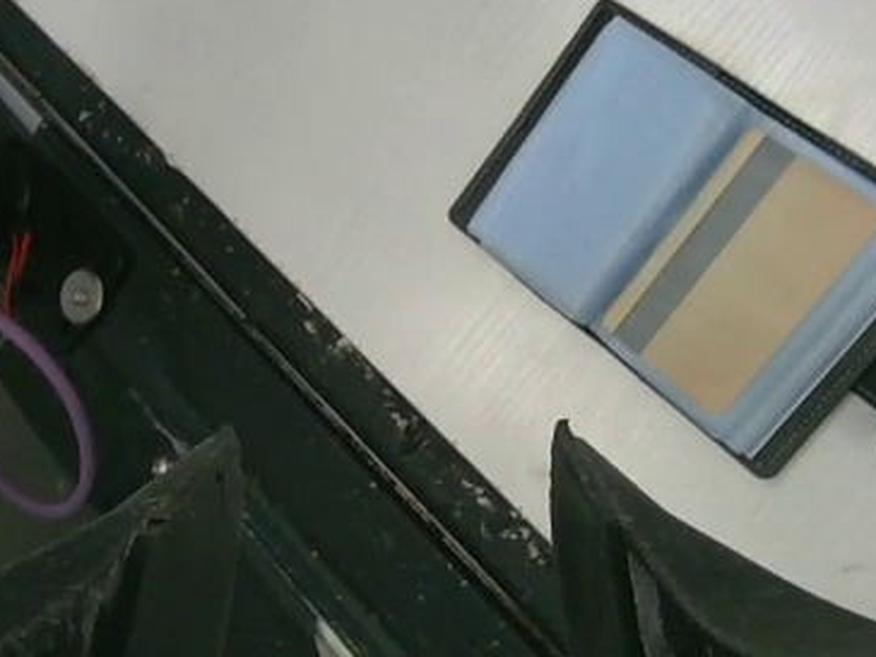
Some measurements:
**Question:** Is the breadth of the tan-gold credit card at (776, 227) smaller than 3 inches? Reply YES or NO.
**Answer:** YES.

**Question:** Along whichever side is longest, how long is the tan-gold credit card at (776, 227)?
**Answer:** The span of the tan-gold credit card at (776, 227) along its longest direction is 3.4 inches.

